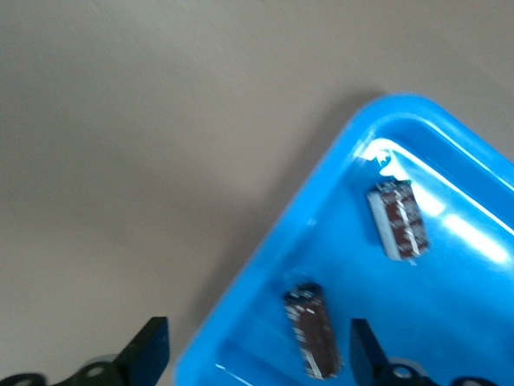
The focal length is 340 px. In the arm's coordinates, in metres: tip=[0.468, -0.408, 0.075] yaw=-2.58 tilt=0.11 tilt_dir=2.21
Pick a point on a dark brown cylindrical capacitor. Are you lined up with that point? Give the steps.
Dark brown cylindrical capacitor: pixel (305, 304)
Going straight down, the gripper lands at: (263, 292)
Offset right in the image ≈ 0.027 m
Offset up in the image ≈ -0.010 m
Image right, in the arm's axes = (cos(yaw), sin(yaw)) = (cos(-2.58), sin(-2.58)) = (-0.846, -0.533)
Image up, in the arm's axes = (-sin(yaw), cos(yaw)) = (0.533, -0.846)
Move = offset right × image right + offset up × image up = 0.027 × (-0.846, -0.533) + (-0.010) × (0.533, -0.846) = (-0.028, -0.006) m
Target = tip + move = (0.468, -0.408) + (-0.028, -0.006) = (0.440, -0.414) m
Length of the move = √((-0.028)² + (-0.006)²) = 0.029 m
Lined up (within 0.02 m)? 0.029 ≥ 0.02, so no
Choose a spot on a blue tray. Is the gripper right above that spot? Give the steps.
Blue tray: pixel (466, 310)
Going straight down, the gripper lands at: (263, 292)
Offset right in the image ≈ 0.149 m
Offset up in the image ≈ -0.031 m
Image right, in the arm's axes = (cos(yaw), sin(yaw)) = (cos(-2.58), sin(-2.58)) = (-0.846, -0.533)
Image up, in the arm's axes = (-sin(yaw), cos(yaw)) = (0.533, -0.846)
Move = offset right × image right + offset up × image up = 0.149 × (-0.846, -0.533) + (-0.031) × (0.533, -0.846) = (-0.143, -0.053) m
Target = tip + move = (0.468, -0.408) + (-0.143, -0.053) = (0.325, -0.461) m
Length of the move = √((-0.143)² + (-0.053)²) = 0.153 m
Lined up (within 0.02 m)? 0.153 ≥ 0.02, so no
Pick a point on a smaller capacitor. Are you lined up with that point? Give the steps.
Smaller capacitor: pixel (393, 206)
Going straight down, the gripper lands at: (263, 292)
Offset right in the image ≈ 0.080 m
Offset up in the image ≈ 0.055 m
Image right, in the arm's axes = (cos(yaw), sin(yaw)) = (cos(-2.58), sin(-2.58)) = (-0.846, -0.533)
Image up, in the arm's axes = (-sin(yaw), cos(yaw)) = (0.533, -0.846)
Move = offset right × image right + offset up × image up = 0.080 × (-0.846, -0.533) + 0.055 × (0.533, -0.846) = (-0.038, -0.089) m
Target = tip + move = (0.468, -0.408) + (-0.038, -0.089) = (0.430, -0.497) m
Length of the move = √((-0.038)² + (-0.089)²) = 0.097 m
Lined up (within 0.02 m)? 0.097 ≥ 0.02, so no
